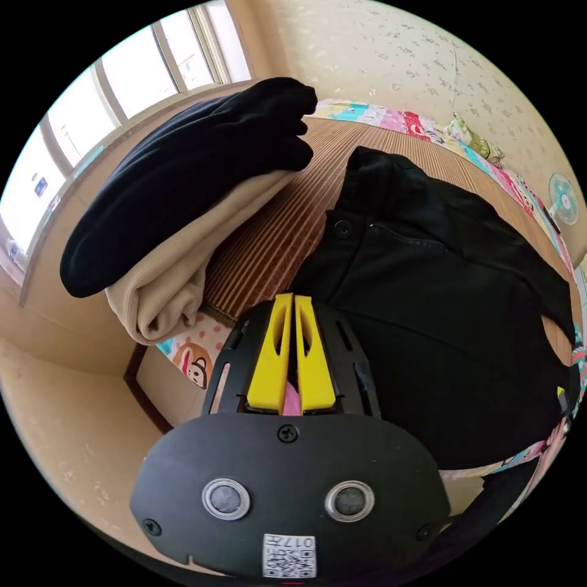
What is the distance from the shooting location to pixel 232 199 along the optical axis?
7.29 inches

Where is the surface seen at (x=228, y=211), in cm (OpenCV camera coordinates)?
(-8.7, -11.0, 19.1)

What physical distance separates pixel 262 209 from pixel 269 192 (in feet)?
0.192

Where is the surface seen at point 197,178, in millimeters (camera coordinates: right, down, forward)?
(-111, -132, 141)

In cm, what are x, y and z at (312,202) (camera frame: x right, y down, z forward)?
(2.8, -17.7, 28.7)

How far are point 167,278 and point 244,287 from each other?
3.98 inches

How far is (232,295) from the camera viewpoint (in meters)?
0.226

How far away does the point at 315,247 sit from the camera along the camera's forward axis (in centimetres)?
24.6

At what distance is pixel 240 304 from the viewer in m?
0.220

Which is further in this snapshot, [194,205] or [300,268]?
[300,268]

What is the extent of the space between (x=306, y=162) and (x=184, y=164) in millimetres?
192

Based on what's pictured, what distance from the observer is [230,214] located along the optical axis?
197 mm

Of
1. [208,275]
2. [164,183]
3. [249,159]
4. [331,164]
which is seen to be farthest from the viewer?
[331,164]

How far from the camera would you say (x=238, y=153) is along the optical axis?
6.17 inches

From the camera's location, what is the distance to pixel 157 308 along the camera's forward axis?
14.3 cm

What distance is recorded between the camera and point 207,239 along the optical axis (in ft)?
0.623

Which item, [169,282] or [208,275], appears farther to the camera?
[208,275]

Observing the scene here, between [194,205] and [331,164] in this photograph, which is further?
[331,164]

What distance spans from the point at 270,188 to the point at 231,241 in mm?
107

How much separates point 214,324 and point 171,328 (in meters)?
0.058

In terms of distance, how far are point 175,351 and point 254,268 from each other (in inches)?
6.54

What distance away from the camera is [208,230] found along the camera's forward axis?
180 mm

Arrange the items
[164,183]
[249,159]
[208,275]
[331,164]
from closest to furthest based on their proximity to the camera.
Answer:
[164,183], [249,159], [208,275], [331,164]
